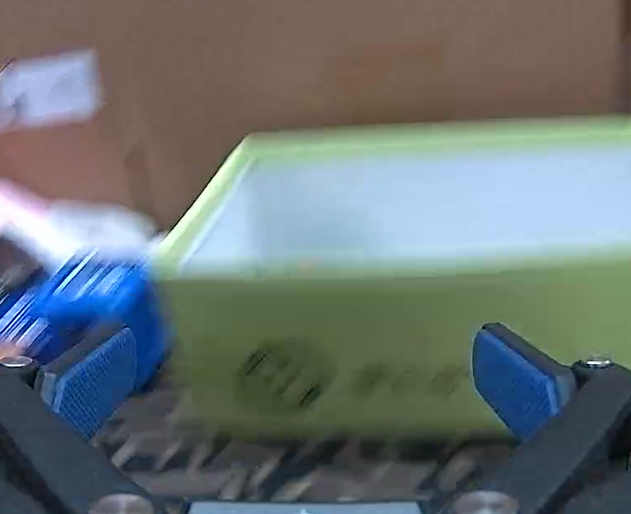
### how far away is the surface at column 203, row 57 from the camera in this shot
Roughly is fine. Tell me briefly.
About 37 centimeters.

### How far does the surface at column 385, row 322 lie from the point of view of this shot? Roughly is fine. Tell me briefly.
Somewhere near 23 centimeters.

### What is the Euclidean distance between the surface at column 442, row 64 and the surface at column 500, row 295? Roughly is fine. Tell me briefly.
Best guess: 20 centimeters.

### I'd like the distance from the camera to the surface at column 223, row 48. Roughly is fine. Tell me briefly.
Roughly 36 centimeters.

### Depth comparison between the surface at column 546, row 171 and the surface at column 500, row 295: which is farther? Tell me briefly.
Looks like the surface at column 546, row 171.

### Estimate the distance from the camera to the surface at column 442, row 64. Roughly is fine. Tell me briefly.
Its depth is about 36 centimeters.

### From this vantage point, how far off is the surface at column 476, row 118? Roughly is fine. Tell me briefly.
Depth: 38 centimeters.

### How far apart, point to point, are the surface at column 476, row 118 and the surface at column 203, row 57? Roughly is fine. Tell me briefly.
Straight line: 18 centimeters.

